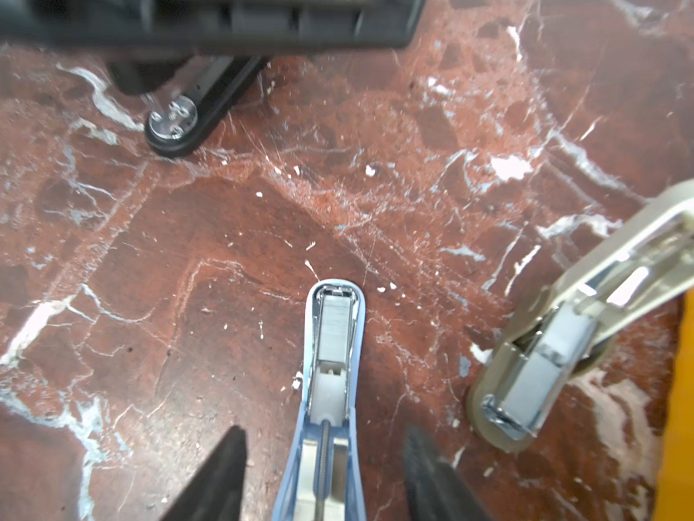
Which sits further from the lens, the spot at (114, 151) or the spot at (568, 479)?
spot at (114, 151)
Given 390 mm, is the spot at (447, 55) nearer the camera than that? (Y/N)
Y
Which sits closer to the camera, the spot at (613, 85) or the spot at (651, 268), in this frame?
spot at (651, 268)
